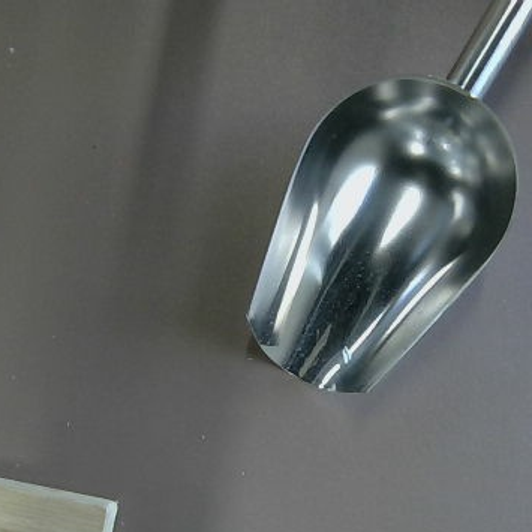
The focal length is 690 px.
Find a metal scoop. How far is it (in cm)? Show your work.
Location: (397, 206)
Edges: (305, 150), (508, 222)
Apparent size = sqrt((508 - 305)^2 + (222 - 150)^2) = 215 px
Real size: about 9.5 cm
Depth = focal length * real size / apparent size = 690 * 9.5 / 215 = 30.5 cm
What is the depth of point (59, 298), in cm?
34.6
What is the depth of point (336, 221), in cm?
32.0
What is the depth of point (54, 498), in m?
0.33
